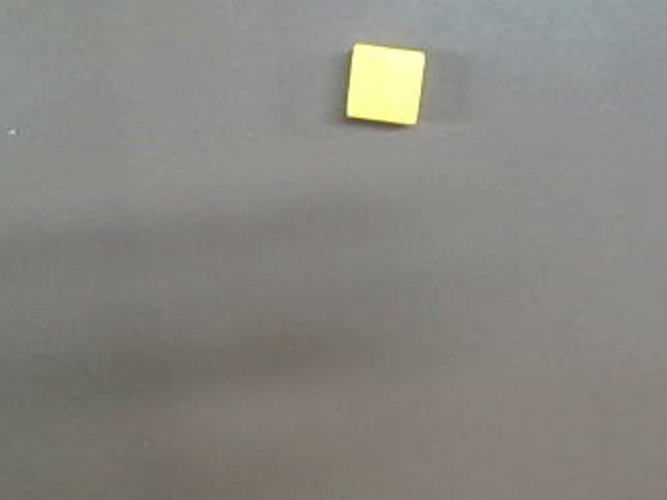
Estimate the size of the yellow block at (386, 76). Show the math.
Physical size ≈ 5.1 cm
Edges: (381, 120), (390, 47)
Size in pixels = √((390 − 381)² + (120 − 47)²) = 74 px
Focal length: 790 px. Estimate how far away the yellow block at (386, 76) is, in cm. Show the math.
Distance = focal length × physical size / size in pixels = 790 × 5.1 / 74 = 54.4 cm
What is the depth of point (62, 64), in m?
0.590
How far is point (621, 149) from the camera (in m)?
0.601
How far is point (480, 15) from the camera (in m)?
0.577
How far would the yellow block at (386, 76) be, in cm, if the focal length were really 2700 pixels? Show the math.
Distance = focal length × physical size / size in pixels = 2700 × 5.1 / 74 = 186.1 cm
